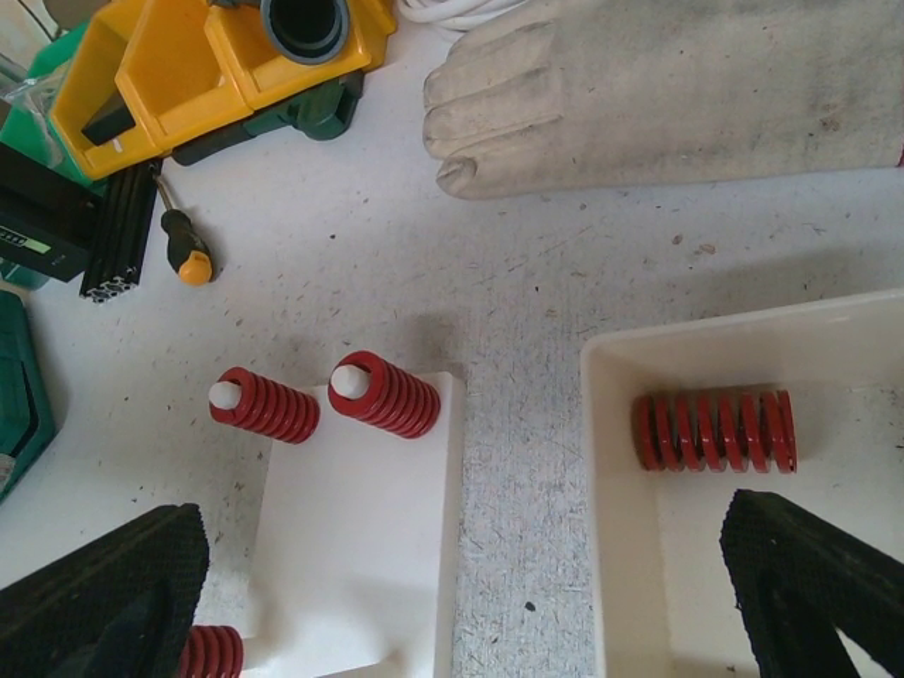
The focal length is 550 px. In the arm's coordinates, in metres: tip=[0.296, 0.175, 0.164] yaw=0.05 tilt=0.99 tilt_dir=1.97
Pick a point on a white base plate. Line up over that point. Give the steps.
White base plate: at (356, 551)
Going straight down, the gripper lands at: (587, 554)
Offset right in the picture ≈ -0.129 m
Offset up in the picture ≈ 0.008 m
Picture right, in the arm's axes = (cos(yaw), sin(yaw)) = (cos(0.05), sin(0.05)) = (0.999, 0.050)
Picture up, in the arm's axes = (-sin(yaw), cos(yaw)) = (-0.050, 0.999)
Move = offset right * picture right + offset up * picture up = -0.129 * (0.999, 0.050) + 0.008 * (-0.050, 0.999) = (-0.129, 0.002) m
Goal = tip + move = (0.296, 0.175) + (-0.129, 0.002) = (0.167, 0.177) m
Length of the move = sqrt((-0.129)^2 + 0.002^2) = 0.129 m
Lined up to begin with (within 0.02 m)? 0.129 >= 0.02, so no
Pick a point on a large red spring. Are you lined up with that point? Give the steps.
Large red spring: at (714, 431)
Going straight down, the gripper lands at: (587, 554)
Offset right in the picture ≈ 0.039 m
Offset up in the picture ≈ 0.043 m
Picture right, in the arm's axes = (cos(yaw), sin(yaw)) = (cos(0.05), sin(0.05)) = (0.999, 0.050)
Picture up, in the arm's axes = (-sin(yaw), cos(yaw)) = (-0.050, 0.999)
Move = offset right * picture right + offset up * picture up = 0.039 * (0.999, 0.050) + 0.043 * (-0.050, 0.999) = (0.037, 0.045) m
Goal = tip + move = (0.296, 0.175) + (0.037, 0.045) = (0.333, 0.220) m
Length of the move = sqrt(0.037^2 + 0.045^2) = 0.058 m
Lined up (within 0.02 m)? 0.058 >= 0.02, so no
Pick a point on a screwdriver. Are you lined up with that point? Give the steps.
Screwdriver: at (187, 250)
Going straight down, the gripper lands at: (587, 554)
Offset right in the picture ≈ -0.301 m
Offset up in the picture ≈ 0.228 m
Picture right, in the arm's axes = (cos(yaw), sin(yaw)) = (cos(0.05), sin(0.05)) = (0.999, 0.050)
Picture up, in the arm's axes = (-sin(yaw), cos(yaw)) = (-0.050, 0.999)
Move = offset right * picture right + offset up * picture up = -0.301 * (0.999, 0.050) + 0.228 * (-0.050, 0.999) = (-0.312, 0.213) m
Goal = tip + move = (0.296, 0.175) + (-0.312, 0.213) = (-0.016, 0.388) m
Length of the move = sqrt((-0.312)^2 + 0.213^2) = 0.378 m
Lined up (within 0.02 m)? 0.378 >= 0.02, so no
